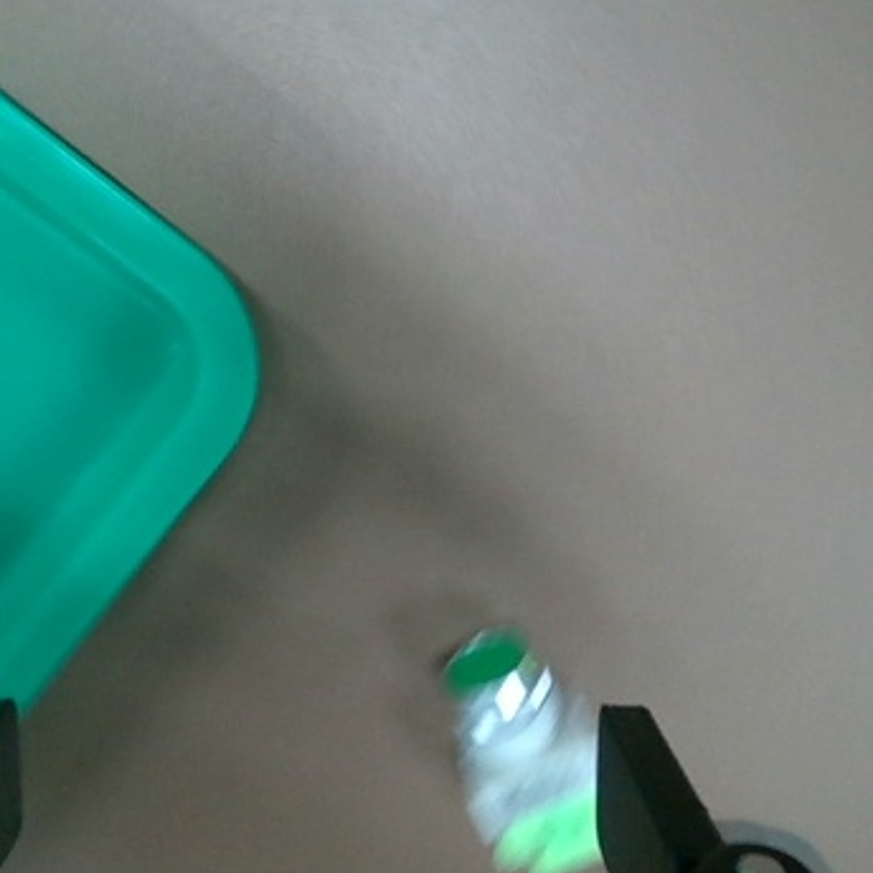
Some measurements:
Which side of the frame must the grey green-faced button seen at [521, 752] be shifted toward so it is in line with the gripper? Left.
In which vertical direction within the image would the gripper move away from the grey green-faced button seen at [521, 752]? Up.
